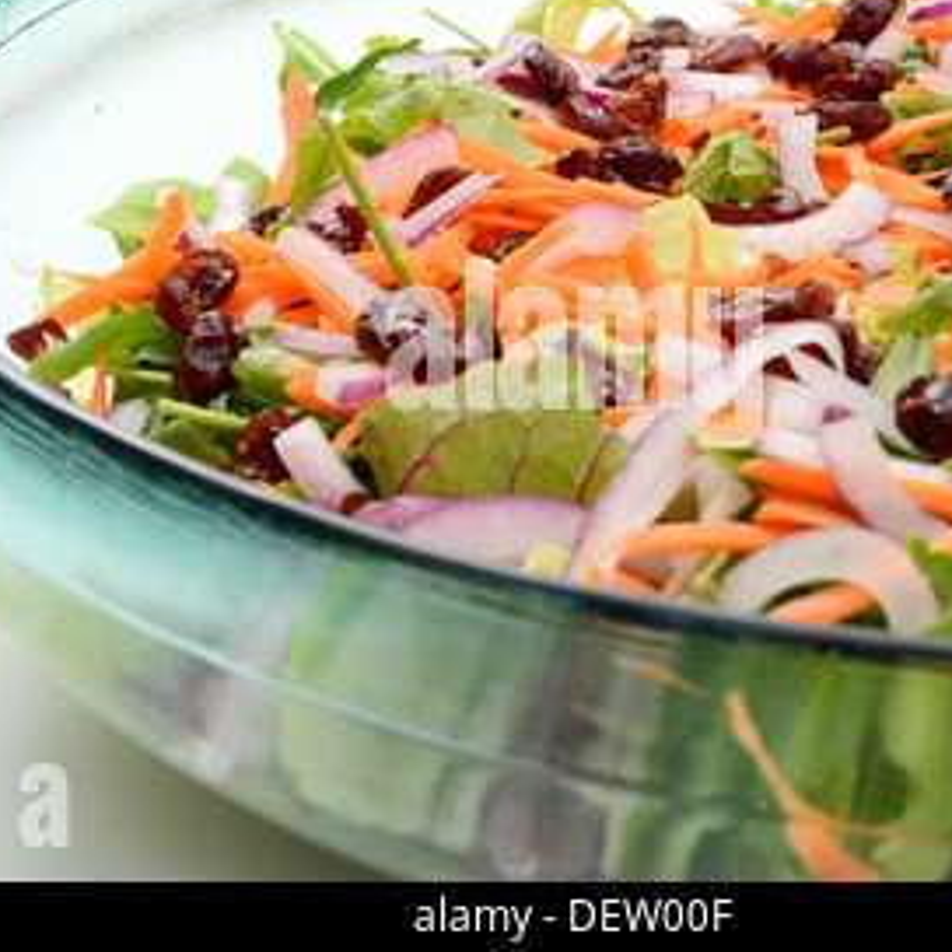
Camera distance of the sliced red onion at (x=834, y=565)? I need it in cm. The camera is 35.6 centimetres from the sliced red onion at (x=834, y=565).
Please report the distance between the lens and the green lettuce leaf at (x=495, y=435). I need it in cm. That's 39.7 centimetres.
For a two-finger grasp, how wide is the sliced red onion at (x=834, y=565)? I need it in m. About 0.006 metres across.
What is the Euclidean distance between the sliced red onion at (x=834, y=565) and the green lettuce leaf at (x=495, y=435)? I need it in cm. Around 5.9 centimetres, point to point.
